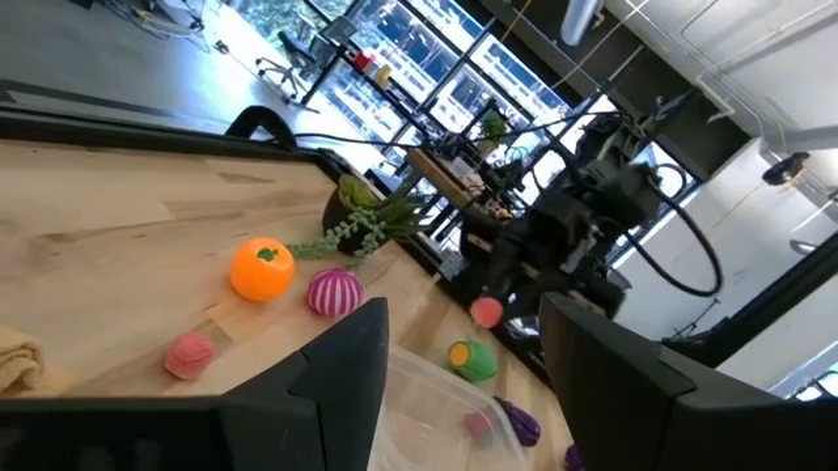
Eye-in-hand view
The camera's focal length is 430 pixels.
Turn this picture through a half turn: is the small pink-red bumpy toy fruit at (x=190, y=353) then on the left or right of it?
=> right
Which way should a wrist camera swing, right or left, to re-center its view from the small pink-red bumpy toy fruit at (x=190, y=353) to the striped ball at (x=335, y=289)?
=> right
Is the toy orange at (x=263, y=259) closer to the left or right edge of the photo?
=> left
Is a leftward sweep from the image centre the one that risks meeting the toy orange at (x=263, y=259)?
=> yes
